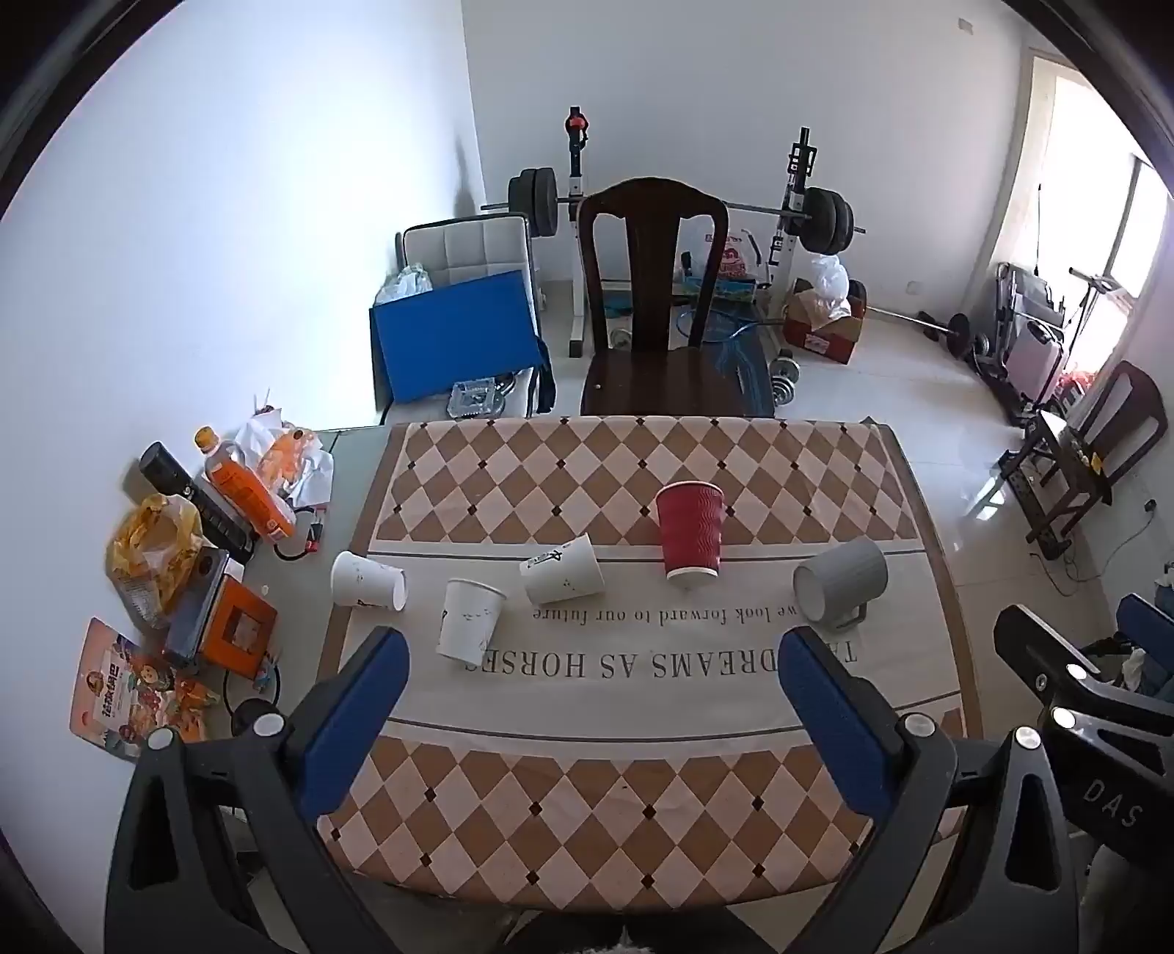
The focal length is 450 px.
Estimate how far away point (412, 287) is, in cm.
113.6
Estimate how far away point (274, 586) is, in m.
0.569
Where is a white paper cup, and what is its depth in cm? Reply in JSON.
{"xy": [470, 614], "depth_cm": 48.3}
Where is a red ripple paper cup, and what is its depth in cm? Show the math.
Position in the image: (690, 508)
Opposite edges: (686, 481), (701, 583)
Apparent size = √((701 − 686)² + (583 − 481)²) = 103 px
Physical size ≈ 12.5 cm
Distance from the camera = focal length × physical size / apparent size = 450 × 12.5 / 103 = 54.6 cm
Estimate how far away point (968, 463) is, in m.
1.593
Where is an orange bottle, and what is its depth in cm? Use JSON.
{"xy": [266, 511], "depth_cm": 55.6}
